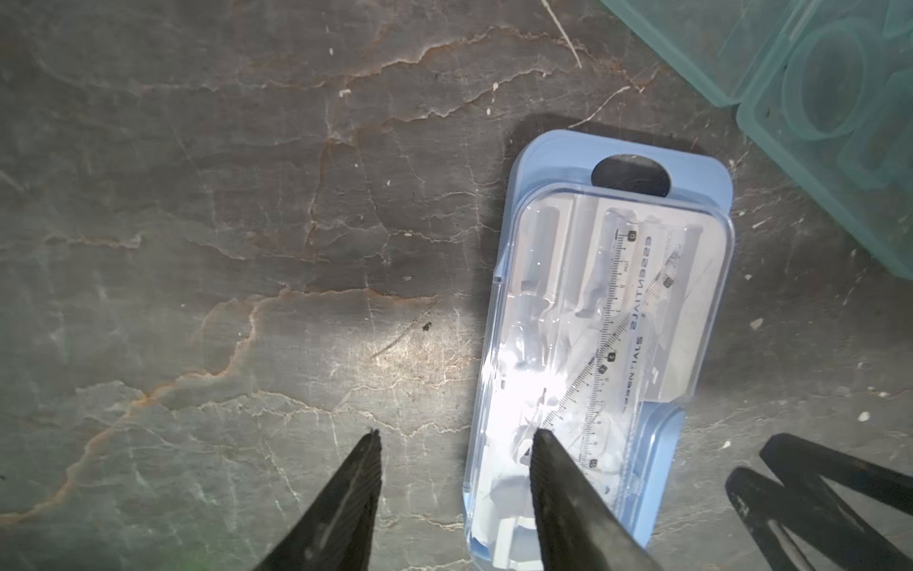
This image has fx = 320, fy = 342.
**does the lid at (607, 288) fall within 200 mm of gripper tips**
Yes

